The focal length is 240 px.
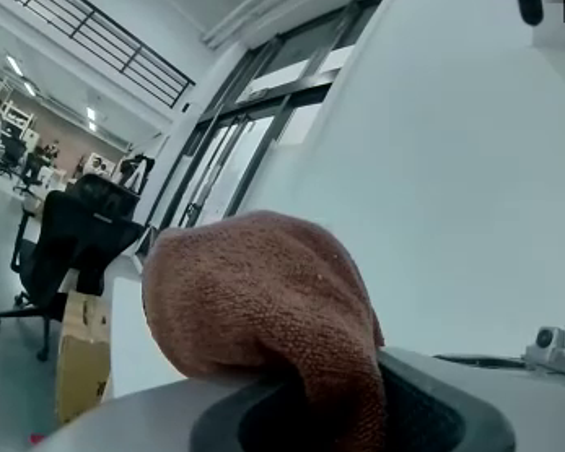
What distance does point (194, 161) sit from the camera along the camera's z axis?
12.147 ft

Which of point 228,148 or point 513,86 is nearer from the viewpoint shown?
point 513,86

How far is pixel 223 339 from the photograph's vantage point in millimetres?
89

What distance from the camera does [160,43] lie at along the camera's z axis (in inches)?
168.61

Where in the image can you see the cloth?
(290,329)

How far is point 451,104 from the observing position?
0.89m

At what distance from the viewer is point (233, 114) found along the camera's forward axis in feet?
11.37

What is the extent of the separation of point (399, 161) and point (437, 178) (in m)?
0.20

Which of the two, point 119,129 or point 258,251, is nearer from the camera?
point 258,251

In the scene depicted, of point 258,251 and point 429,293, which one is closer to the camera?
point 258,251

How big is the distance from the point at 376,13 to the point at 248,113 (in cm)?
196.2

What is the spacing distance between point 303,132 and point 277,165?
0.39 metres

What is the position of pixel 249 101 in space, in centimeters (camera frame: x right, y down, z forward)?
(-47.5, -163.8, 312.5)

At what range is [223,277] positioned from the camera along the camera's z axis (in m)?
0.09

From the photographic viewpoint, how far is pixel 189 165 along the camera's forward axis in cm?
371.7

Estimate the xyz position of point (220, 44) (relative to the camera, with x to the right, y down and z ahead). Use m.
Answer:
(-1.558, -4.050, 4.938)

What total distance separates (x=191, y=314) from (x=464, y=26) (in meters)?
1.92

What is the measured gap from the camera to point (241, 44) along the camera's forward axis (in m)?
4.65
